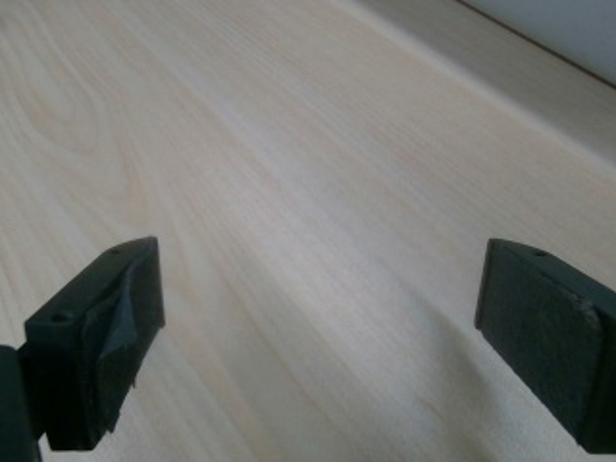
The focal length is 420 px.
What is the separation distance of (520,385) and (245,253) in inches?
3.41

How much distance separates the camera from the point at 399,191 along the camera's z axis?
5.71 inches

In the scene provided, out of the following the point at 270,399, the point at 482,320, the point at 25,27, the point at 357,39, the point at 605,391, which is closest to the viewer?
the point at 605,391

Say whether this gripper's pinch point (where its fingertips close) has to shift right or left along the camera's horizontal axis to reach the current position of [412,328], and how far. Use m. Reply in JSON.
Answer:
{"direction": "right", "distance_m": 0.029}

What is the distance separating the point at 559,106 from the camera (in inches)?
6.32

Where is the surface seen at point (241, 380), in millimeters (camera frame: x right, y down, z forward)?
(-19, 42, 116)

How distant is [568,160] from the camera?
0.487ft

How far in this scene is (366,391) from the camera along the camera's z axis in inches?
4.49

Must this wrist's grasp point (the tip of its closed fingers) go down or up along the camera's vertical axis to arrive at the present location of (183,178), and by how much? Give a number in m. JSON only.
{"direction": "up", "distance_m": 0.026}

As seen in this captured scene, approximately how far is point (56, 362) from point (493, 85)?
0.561 ft

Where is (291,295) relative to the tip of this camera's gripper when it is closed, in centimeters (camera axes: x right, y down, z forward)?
(-0.6, 1.3, 1.5)

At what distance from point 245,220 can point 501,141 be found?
95 mm

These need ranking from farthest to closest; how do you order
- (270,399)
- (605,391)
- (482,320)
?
(270,399)
(482,320)
(605,391)

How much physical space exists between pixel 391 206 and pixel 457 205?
0.070 ft

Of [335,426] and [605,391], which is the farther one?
[335,426]

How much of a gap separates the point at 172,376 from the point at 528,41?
187mm

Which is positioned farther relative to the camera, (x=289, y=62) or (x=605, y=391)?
(x=289, y=62)

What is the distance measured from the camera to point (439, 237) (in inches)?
5.36

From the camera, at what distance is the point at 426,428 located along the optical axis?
10.9 cm

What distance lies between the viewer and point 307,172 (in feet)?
0.49

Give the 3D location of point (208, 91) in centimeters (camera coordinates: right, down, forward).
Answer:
(-4.2, -5.9, 17.4)

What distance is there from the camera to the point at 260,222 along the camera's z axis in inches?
5.56

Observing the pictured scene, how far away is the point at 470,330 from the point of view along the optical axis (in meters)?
0.12

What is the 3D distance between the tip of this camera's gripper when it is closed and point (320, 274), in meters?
0.02

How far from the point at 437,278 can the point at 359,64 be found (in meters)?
0.10

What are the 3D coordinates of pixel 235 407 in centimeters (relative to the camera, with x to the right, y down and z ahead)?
(-2.0, 4.8, 11.3)

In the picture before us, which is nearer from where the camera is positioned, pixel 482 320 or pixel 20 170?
pixel 482 320
